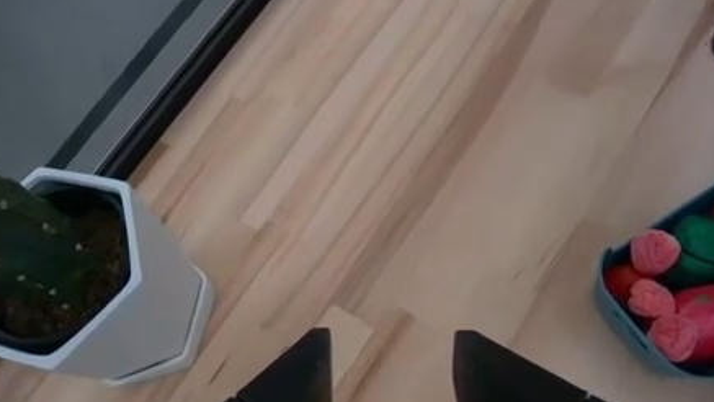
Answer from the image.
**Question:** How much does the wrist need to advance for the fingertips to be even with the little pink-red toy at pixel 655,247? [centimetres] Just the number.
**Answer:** 24

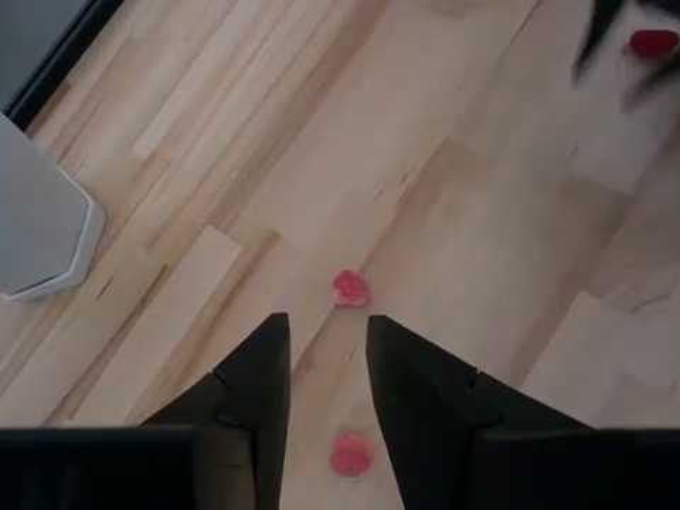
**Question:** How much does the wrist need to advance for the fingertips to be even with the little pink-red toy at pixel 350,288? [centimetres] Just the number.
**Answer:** 22

